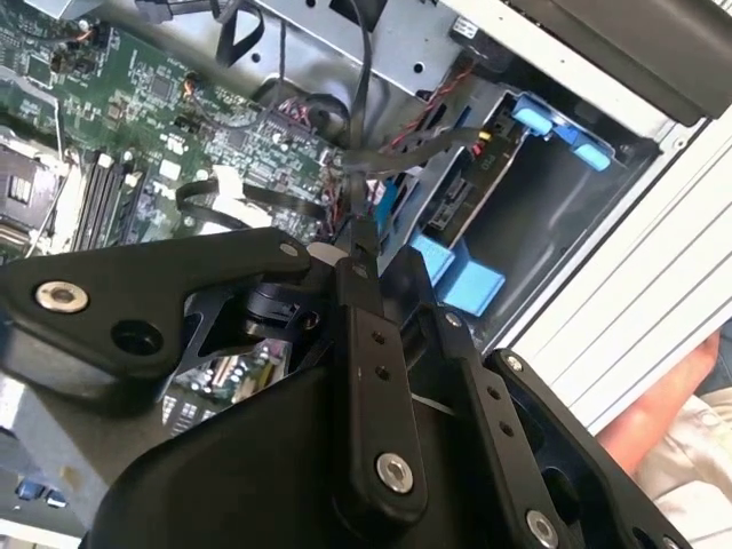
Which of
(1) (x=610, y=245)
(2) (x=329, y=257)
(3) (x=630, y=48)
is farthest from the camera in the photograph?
(1) (x=610, y=245)

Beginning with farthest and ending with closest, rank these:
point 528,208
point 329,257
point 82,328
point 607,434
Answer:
point 607,434, point 528,208, point 329,257, point 82,328

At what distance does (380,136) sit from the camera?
337mm

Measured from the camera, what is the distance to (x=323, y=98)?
0.995ft

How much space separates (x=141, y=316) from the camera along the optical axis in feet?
0.229

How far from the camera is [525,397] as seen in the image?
106mm

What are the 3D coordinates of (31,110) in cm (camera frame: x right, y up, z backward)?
(-23.3, 11.4, -31.2)

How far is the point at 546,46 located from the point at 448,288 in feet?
0.377

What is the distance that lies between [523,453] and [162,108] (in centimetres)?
32.3

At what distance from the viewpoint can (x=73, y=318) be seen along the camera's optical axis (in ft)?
0.208

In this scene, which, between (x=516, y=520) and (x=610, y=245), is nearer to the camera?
(x=516, y=520)

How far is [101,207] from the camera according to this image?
0.327 m

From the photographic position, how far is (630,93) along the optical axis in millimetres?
170

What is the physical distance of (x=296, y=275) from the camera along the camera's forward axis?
104mm

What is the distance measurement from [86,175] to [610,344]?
19.14 inches

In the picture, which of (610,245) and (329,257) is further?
(610,245)

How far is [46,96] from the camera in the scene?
0.308 m

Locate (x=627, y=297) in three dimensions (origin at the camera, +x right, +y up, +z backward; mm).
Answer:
(245, -23, -421)

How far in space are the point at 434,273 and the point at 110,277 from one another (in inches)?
6.57

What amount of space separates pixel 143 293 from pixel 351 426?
0.040 m

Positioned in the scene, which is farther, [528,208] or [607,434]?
[607,434]

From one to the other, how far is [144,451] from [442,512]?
0.045 meters

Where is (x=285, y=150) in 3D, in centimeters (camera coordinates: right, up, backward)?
(-5.7, 8.8, -32.3)
